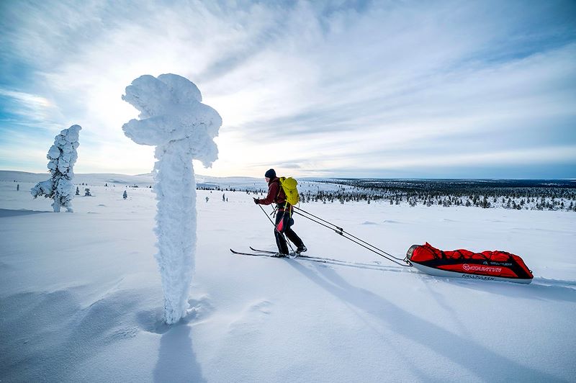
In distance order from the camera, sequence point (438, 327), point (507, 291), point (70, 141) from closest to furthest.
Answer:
1. point (438, 327)
2. point (507, 291)
3. point (70, 141)

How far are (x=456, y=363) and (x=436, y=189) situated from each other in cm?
6449

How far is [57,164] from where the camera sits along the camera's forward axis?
13461 mm

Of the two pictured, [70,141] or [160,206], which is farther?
[70,141]

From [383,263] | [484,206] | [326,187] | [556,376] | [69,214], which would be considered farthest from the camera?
[326,187]

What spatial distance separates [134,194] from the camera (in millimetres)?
25938

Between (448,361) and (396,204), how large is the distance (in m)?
22.6

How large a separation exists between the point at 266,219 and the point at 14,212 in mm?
11567

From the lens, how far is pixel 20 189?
2358 cm

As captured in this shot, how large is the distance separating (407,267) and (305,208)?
1456 centimetres

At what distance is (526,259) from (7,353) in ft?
29.3

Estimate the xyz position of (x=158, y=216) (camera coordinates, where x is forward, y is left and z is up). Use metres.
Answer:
(2.90, 1.59, -0.31)

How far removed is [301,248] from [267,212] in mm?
10233

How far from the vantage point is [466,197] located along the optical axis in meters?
36.0

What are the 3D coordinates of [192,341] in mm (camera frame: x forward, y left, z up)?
(2551, 1033, -1625)

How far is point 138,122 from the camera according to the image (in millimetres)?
2559

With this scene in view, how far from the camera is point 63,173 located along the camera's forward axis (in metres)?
13.5

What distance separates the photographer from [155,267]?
14.7ft

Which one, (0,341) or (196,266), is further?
(196,266)

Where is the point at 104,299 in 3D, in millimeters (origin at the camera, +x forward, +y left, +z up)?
(3189, 2490, -1457)

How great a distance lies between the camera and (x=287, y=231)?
5.88 meters

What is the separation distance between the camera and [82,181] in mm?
55938

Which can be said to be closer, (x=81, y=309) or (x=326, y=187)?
(x=81, y=309)
